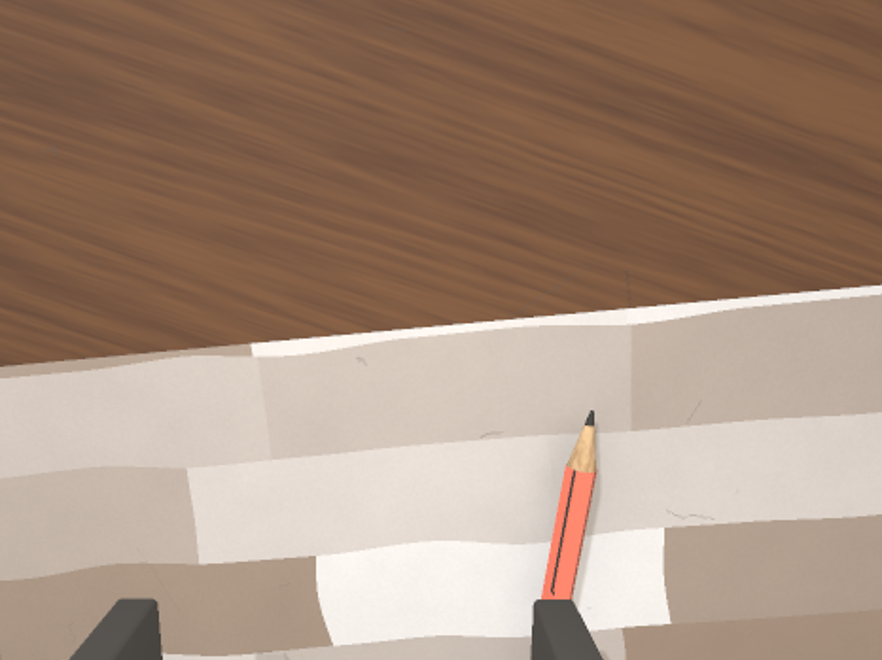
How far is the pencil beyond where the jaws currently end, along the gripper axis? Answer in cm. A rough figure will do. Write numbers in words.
two centimetres
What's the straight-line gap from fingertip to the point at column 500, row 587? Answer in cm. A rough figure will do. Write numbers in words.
four centimetres
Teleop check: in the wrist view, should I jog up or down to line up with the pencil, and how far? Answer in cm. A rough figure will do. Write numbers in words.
up by one centimetre
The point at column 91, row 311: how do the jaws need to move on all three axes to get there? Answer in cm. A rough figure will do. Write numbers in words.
left by six centimetres / up by six centimetres / forward by three centimetres
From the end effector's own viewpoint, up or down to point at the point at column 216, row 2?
up
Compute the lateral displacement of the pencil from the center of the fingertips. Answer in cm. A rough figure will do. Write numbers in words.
right by five centimetres
